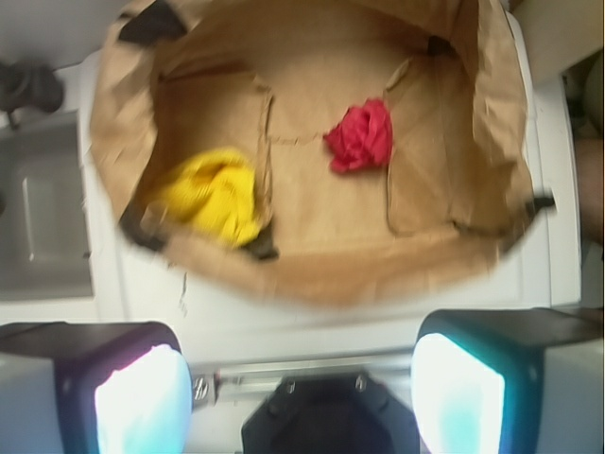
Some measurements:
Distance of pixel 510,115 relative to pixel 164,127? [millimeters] 258 mm.
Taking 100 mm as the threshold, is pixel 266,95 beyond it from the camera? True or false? True.
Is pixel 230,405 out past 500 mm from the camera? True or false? False.
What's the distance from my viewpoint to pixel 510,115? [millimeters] 165 mm.
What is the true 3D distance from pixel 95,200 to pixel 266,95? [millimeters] 183 mm.
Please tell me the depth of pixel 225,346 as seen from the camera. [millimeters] 278 mm.
